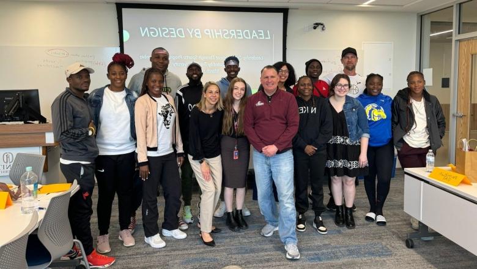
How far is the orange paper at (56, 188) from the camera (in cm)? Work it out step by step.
Opposite edges: (38, 190), (71, 185)
True span ≈ 24.2 cm
Apparent span = √((71 − 38)² + (190 − 185)²) = 33 px
Focal length ≈ 350 px
Distance = focal length × true span / apparent span = 350 × 24.2 / 33 = 256.7 cm
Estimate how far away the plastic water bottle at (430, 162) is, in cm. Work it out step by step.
Opposite edges: (430, 149), (429, 172)
True span ≈ 19.9 cm
Apparent span = √((430 − 429)² + (172 − 149)²) = 23 px
Distance = focal length × true span / apparent span = 350 × 19.9 / 23 = 302.8 cm
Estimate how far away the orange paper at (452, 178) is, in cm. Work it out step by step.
Opposite edges: (431, 171), (470, 184)
True span ≈ 32.0 cm
Apparent span = √((470 − 431)² + (184 − 171)²) = 41 px
Distance = focal length × true span / apparent span = 350 × 32.0 / 41 = 273.2 cm
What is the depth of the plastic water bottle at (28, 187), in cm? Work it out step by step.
Opposite edges: (28, 166), (30, 213)
True span ≈ 30.7 cm
Apparent span = √((30 − 28)² + (213 − 166)²) = 47 px
Distance = focal length × true span / apparent span = 350 × 30.7 / 47 = 228.6 cm
